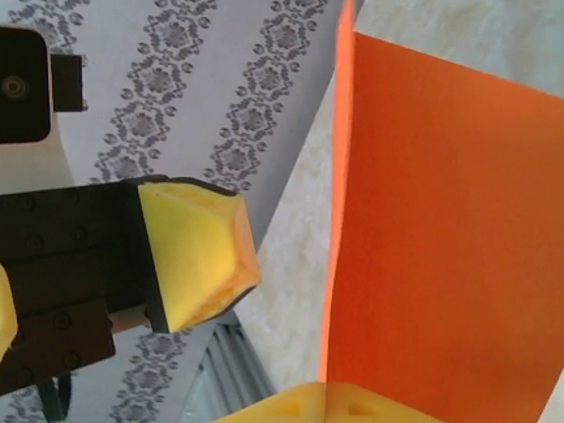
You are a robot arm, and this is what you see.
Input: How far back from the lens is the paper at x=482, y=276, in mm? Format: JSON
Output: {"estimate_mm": 100}
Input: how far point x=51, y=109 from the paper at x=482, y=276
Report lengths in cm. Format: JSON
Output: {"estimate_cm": 16}
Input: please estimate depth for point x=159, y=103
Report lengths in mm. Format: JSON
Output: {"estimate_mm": 653}
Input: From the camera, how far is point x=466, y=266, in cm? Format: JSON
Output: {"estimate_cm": 10}
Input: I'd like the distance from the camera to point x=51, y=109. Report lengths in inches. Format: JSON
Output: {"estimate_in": 7}
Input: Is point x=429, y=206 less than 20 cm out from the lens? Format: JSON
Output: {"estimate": true}
